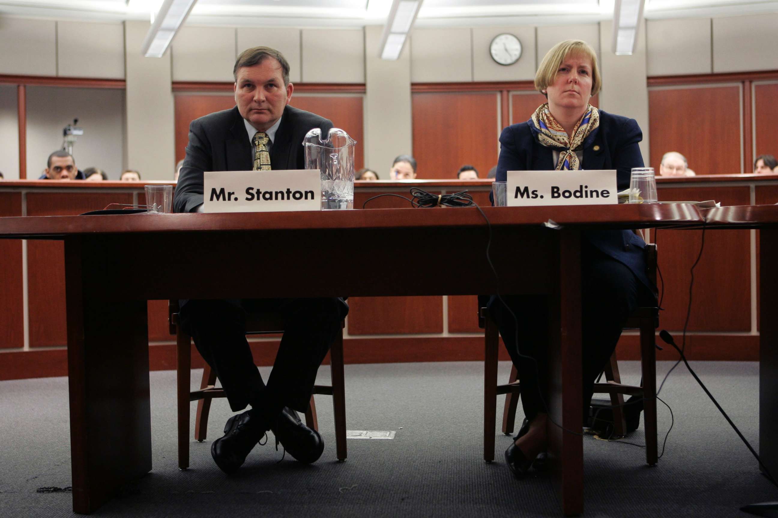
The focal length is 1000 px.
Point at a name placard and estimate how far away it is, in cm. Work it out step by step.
Pixel: (561, 188)
Edge pixels: (506, 189), (615, 187)
Span in the image = sqrt((615 - 506)**2 + (189 - 187)**2) = 109 px
Real span ~ 27.6 cm
Distance = focal length * real span / span in the image = 1000 * 27.6 / 109 = 253.2 cm
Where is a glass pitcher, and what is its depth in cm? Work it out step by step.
Pixel: (332, 165)
Edge pixels: (318, 128), (342, 208)
Span in the image = sqrt((342 - 318)**2 + (208 - 128)**2) = 84 px
Real span ~ 23.1 cm
Distance = focal length * real span / span in the image = 1000 * 23.1 / 84 = 275.0 cm
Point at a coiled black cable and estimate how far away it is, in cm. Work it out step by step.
Pixel: (432, 199)
Edge pixels: (366, 200), (472, 200)
Span in the image = 472 - 366 = 106 px
Real span ~ 28.6 cm
Distance = focal length * real span / span in the image = 1000 * 28.6 / 106 = 269.8 cm
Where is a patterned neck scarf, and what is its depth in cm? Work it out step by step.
Pixel: (561, 137)
Edge pixels: (532, 122), (584, 138)
Span in the image = sqrt((584 - 532)**2 + (138 - 122)**2) = 54 px
Real span ~ 17.8 cm
Distance = focal length * real span / span in the image = 1000 * 17.8 / 54 = 329.6 cm
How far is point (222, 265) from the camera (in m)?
2.736
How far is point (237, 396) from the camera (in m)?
2.997
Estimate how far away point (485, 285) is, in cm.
270.4
